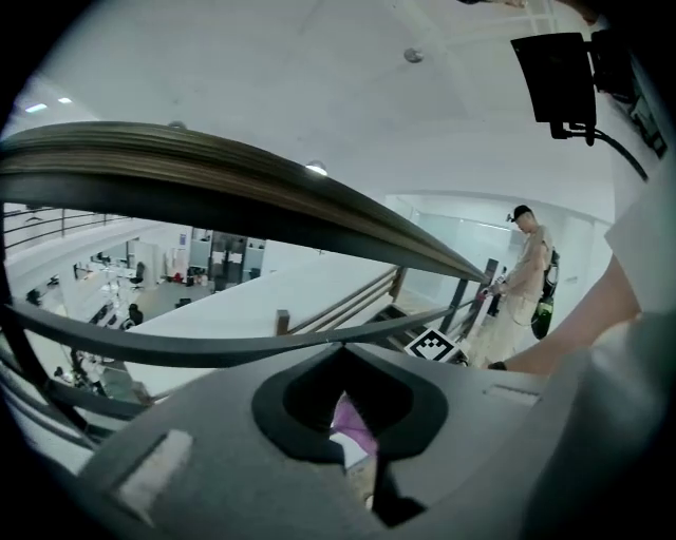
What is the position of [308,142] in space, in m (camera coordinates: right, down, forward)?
(-0.860, -3.407, 3.699)

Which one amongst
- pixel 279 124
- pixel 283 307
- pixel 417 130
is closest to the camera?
pixel 283 307

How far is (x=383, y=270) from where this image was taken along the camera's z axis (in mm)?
2621

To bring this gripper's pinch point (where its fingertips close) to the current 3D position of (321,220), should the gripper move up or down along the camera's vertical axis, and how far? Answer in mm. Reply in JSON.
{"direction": "up", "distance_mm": 99}

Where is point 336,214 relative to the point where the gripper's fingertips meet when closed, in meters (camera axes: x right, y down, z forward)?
(-0.012, -0.105, 0.045)

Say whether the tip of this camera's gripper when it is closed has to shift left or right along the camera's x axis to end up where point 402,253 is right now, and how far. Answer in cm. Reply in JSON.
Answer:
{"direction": "right", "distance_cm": 9.3}

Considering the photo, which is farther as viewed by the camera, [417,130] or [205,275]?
[205,275]

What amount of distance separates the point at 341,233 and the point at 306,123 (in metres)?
4.41

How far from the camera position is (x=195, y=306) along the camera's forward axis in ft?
4.31

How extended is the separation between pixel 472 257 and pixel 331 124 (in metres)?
4.56

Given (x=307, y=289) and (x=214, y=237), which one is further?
(x=214, y=237)

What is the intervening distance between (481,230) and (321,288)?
3.96 m

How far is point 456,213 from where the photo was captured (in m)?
3.54

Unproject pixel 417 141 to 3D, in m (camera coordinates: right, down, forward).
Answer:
(1.476, -2.393, 2.415)

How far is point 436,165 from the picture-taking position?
2172mm

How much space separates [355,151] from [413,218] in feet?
8.30

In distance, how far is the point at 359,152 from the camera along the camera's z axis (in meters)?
3.72

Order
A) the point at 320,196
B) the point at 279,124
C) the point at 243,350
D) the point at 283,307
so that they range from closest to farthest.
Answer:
the point at 320,196
the point at 243,350
the point at 283,307
the point at 279,124

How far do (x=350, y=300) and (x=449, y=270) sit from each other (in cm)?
197.6

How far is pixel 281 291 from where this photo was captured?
5.850 feet

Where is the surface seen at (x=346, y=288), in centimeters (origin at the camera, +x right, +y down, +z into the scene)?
(9.6, 31.4, 228.5)

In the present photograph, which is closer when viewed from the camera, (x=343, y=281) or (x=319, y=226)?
(x=319, y=226)

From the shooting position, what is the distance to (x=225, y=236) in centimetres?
600.4

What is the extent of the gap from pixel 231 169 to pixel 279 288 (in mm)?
1794

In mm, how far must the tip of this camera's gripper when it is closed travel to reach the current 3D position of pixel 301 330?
2141

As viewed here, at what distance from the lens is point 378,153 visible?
3.21 metres

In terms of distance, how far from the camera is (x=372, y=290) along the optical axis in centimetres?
253.4
